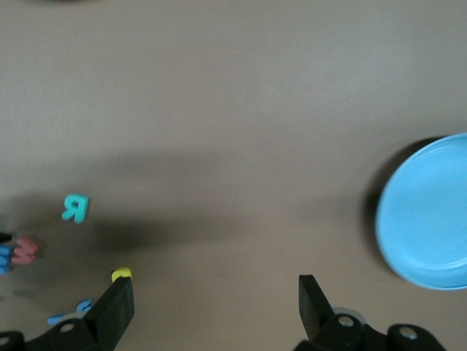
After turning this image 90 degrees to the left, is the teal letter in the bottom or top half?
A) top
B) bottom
B)
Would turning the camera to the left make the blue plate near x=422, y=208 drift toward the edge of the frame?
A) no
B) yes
B)
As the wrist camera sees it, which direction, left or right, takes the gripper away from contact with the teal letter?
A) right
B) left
A)
